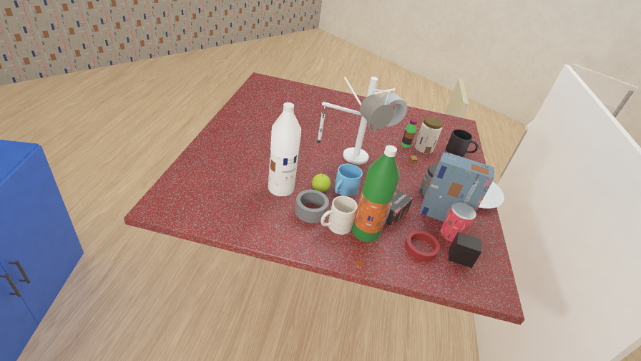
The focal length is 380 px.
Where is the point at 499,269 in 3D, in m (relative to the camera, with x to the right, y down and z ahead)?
(0.532, 0.264, 1.121)

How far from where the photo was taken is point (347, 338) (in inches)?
69.71

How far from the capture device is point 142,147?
266.0cm

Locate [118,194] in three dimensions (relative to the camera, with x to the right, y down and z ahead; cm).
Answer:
(-122.1, 8.4, 228.3)

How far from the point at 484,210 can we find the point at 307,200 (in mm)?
626

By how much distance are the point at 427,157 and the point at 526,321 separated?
0.738 metres

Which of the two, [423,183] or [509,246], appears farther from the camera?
[509,246]

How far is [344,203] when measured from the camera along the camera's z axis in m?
1.161

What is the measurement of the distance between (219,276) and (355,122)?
1.040 m

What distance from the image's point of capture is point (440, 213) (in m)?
1.236

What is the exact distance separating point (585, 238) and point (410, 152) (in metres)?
0.661

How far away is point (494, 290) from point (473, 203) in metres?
0.262

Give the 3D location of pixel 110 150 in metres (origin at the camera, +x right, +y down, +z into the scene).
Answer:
(-1.438, -0.203, 2.588)

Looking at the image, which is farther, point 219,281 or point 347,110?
point 219,281

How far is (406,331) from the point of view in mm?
1841

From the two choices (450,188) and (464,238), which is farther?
(450,188)

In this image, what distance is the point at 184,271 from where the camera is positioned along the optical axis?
1.933 meters

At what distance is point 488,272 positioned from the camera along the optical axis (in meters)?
1.107

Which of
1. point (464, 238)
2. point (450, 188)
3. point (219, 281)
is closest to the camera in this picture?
point (464, 238)

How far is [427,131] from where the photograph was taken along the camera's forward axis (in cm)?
149.3

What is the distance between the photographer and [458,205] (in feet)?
3.783

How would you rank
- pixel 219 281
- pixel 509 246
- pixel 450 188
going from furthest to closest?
pixel 219 281 → pixel 509 246 → pixel 450 188

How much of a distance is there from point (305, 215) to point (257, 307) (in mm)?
891
